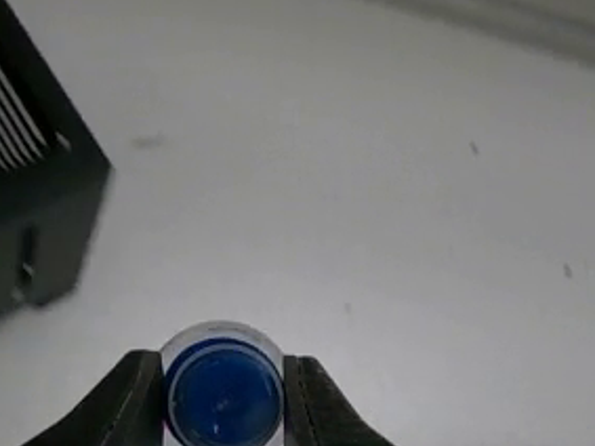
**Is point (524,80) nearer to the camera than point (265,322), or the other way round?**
point (265,322)

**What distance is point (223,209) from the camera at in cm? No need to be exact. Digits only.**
44

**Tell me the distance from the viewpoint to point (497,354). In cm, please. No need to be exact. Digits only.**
46

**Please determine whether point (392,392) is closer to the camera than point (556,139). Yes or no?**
Yes

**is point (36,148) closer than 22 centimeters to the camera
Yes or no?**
No

